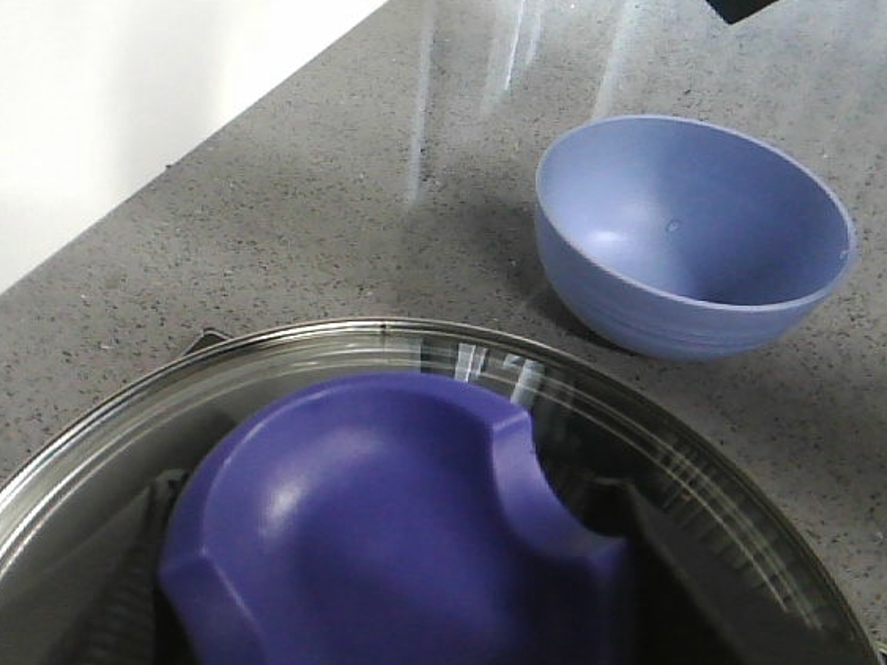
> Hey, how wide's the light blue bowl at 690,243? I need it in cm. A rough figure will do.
15 centimeters
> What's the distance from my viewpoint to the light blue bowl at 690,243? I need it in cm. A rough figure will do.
43 centimeters
